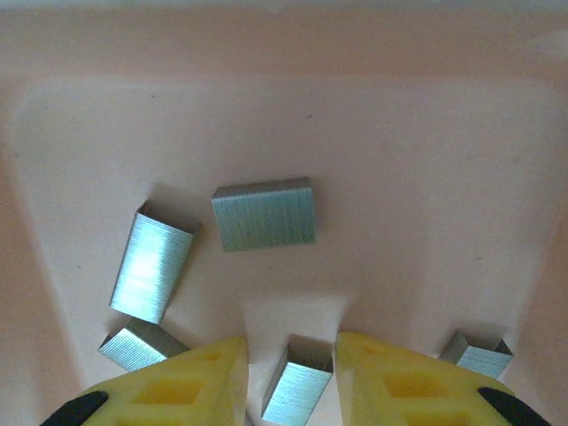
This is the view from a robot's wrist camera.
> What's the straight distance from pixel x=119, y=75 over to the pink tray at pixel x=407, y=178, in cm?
5.9 centimetres
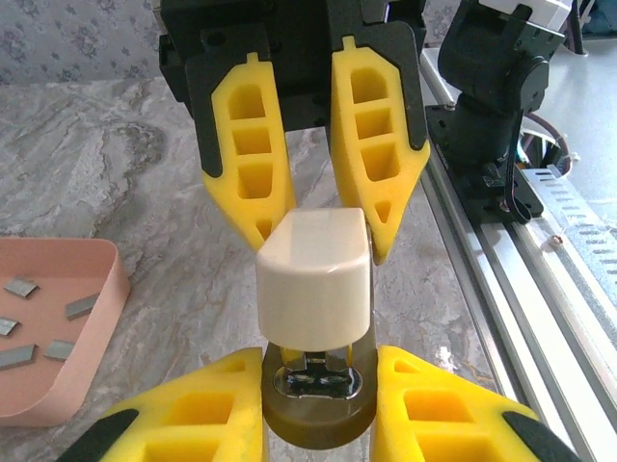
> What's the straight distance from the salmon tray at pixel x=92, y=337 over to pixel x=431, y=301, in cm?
24.5 centimetres
